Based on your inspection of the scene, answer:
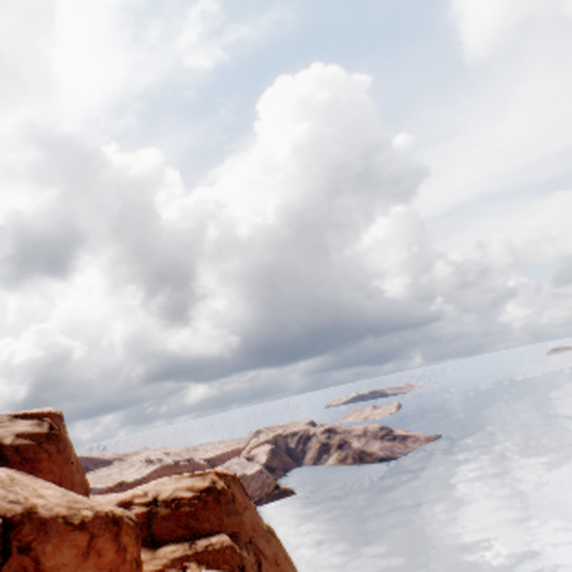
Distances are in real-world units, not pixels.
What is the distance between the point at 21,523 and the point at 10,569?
2.06 m

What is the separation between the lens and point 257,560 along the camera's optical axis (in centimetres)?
4948

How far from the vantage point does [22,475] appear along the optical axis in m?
31.3

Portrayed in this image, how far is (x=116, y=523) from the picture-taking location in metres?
29.4

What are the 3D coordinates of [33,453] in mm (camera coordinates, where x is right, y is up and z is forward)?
(-15851, -10717, 33893)

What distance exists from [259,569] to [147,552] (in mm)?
11246

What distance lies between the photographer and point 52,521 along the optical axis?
1046 inches

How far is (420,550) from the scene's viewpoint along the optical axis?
7722 centimetres

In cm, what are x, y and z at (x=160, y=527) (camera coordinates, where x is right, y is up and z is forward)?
(-1050, -2013, 4548)

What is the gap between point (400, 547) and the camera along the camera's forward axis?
80007mm

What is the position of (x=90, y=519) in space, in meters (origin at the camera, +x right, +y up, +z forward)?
(-10.24, -12.36, 28.33)

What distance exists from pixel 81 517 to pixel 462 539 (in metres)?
64.3

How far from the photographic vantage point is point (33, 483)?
29935 mm

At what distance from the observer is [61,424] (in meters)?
39.5

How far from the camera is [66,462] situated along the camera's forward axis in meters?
36.2
